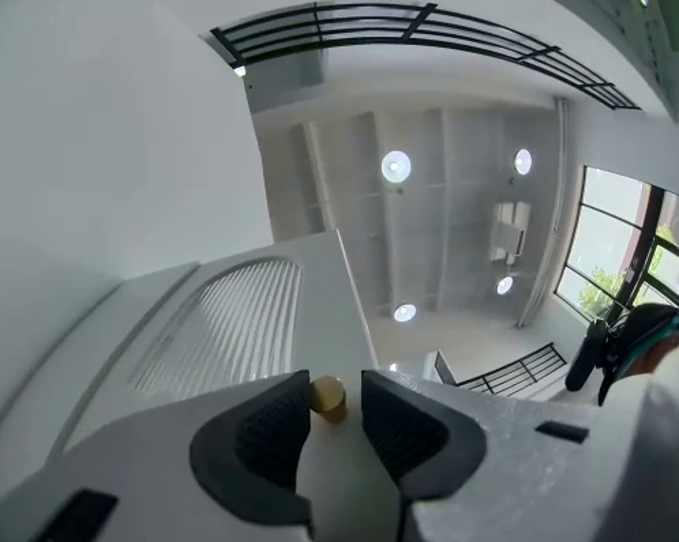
- Guess how far the surface at (413, 337) is from the lens.
- 18.2 ft
- Let me know the depth of the surface at (432, 138).
- 11.8 ft
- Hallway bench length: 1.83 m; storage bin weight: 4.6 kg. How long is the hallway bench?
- The hallway bench is 1.83 m long.
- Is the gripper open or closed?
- Partly open, around a knob
- Guess how far the small round brass knob at pixel (329, 398) is from the lens.
- 0.3 ft
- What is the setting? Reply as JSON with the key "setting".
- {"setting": "indoor room with a high ceiling"}
- What's the distance to the surface at (490, 169) from the camera position?
- 12.5 ft
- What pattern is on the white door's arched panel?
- Parallel ridges or stripes
